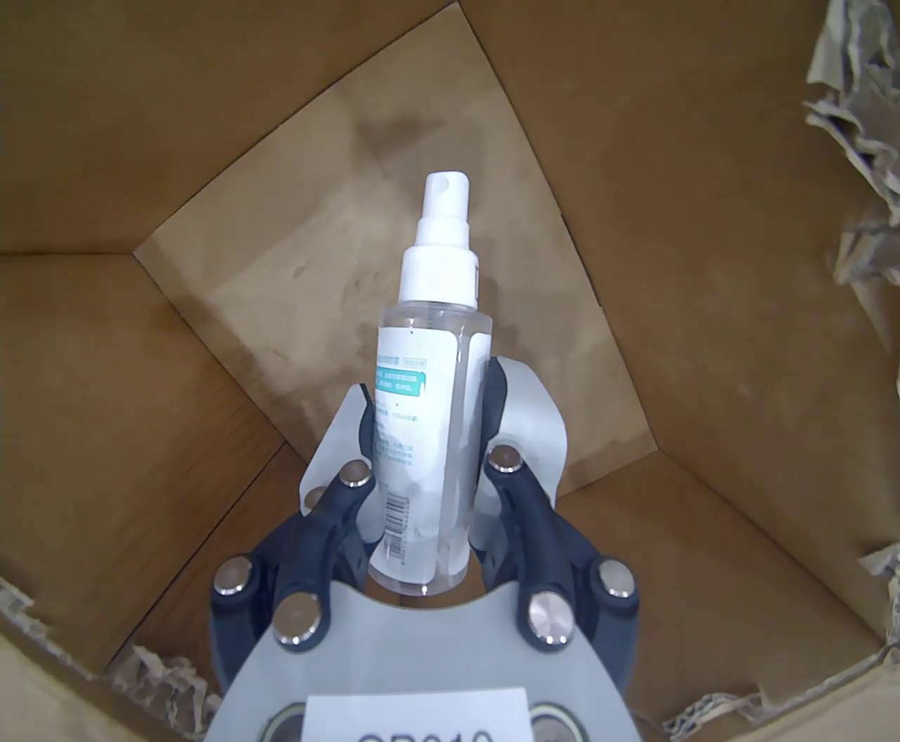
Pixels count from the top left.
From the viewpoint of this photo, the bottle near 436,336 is 9.4 cm away.
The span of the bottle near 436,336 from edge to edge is 3.2 cm.
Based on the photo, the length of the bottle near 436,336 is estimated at 13.7 cm.
